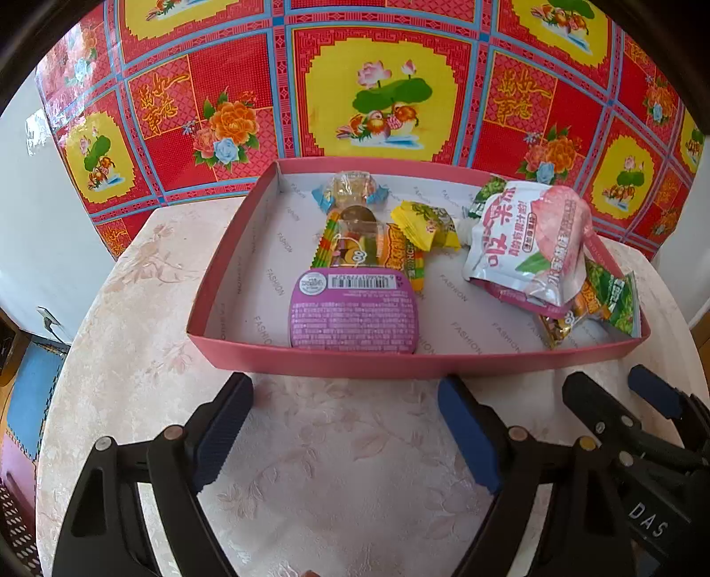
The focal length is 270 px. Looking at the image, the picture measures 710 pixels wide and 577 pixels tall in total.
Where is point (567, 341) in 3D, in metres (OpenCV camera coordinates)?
(0.145, 0.025, 0.130)

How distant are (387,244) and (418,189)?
108 mm

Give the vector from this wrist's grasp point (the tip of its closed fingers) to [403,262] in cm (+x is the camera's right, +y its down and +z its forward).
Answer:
(3.1, -5.5, 0.7)

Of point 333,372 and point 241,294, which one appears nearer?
point 333,372

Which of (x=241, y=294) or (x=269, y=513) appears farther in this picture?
(x=241, y=294)

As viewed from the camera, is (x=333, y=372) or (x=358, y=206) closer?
(x=333, y=372)

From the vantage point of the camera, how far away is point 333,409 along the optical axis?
11.4 cm

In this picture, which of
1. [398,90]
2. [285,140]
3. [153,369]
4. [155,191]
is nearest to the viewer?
[153,369]

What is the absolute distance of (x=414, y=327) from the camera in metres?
0.116

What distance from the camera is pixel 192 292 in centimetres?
15.5

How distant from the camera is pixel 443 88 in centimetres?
14.7

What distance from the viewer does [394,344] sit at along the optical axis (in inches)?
4.44

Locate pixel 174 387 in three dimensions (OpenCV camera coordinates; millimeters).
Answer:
(-88, 44, 116)

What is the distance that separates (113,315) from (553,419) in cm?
28.1

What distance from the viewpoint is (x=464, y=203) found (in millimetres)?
215

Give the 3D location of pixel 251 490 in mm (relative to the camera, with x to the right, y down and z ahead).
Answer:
(-39, 79, 89)

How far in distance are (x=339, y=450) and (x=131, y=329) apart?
14.6cm

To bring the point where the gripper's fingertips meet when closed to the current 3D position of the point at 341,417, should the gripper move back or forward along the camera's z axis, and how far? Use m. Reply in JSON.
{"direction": "back", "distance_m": 0.019}

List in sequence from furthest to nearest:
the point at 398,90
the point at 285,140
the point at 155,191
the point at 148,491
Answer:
1. the point at 155,191
2. the point at 285,140
3. the point at 398,90
4. the point at 148,491

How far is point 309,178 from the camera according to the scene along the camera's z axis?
0.699 feet

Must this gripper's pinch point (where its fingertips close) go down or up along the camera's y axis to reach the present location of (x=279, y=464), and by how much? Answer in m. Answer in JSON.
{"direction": "down", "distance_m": 0.034}

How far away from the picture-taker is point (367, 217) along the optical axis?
17.3 centimetres

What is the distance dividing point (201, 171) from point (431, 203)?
0.211 meters

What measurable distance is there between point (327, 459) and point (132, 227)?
0.327m

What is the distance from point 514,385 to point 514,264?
6.3 centimetres

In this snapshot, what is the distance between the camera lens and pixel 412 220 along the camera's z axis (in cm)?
14.1

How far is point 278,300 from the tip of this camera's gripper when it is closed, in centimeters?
5.4
